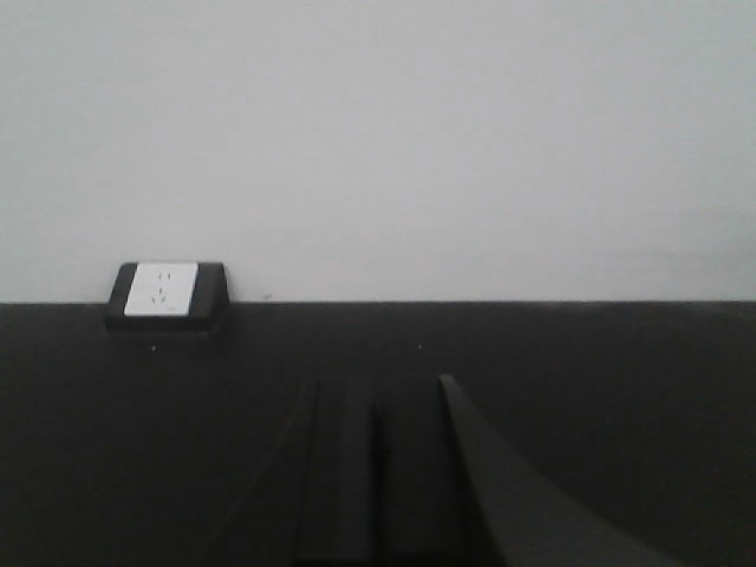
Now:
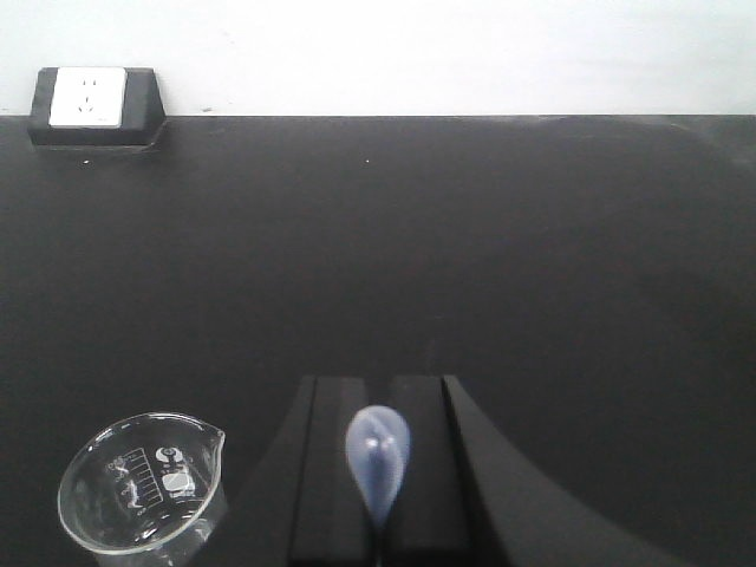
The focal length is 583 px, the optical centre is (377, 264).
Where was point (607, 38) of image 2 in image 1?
[643, 232]
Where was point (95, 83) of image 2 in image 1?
[169, 276]
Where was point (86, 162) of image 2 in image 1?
[154, 347]
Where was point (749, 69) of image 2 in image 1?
out of view
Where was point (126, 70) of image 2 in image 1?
[199, 264]
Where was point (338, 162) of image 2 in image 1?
[389, 348]
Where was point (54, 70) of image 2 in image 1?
[134, 265]
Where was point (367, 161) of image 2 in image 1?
[417, 347]
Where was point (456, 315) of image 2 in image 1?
hidden
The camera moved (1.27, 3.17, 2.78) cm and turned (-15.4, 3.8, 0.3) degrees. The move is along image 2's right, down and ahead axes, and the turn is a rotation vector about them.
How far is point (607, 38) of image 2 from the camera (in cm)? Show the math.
Match in image 1: (643, 232)
Lens distortion: small
Without the rotation = (643, 232) rotated by (15.4, -3.8, -0.3) degrees = (609, 70)
Shift in y = 70 − 38 = 32 px
Pixels from centre = 70 − 264 = -194 px
Depth = (focal length × move down − pixels from centre × move ahead) / shift = (583 × 3.17 − (-194) × 2.78) / 32 = (1848.11 − (-539.32)) / 32 = 2387.43 / 32 = 74.6 cm
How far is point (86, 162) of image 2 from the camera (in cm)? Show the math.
Match in image 1: (154, 347)
Lens distortion: small
Without the rotation = (154, 347) rotated by (15.4, -3.8, -0.3) degrees = (109, 191)
Shift in y = 191 − 162 = 29 px
Pixels from centre = 191 − 264 = -73 px
Depth = (focal length × move down − pixels from centre × move ahead) / shift = (583 × 3.17 − (-73) × 2.78) / 29 = (1848.11 − (-202.94)) / 29 = 2051.05 / 29 = 70.7 cm
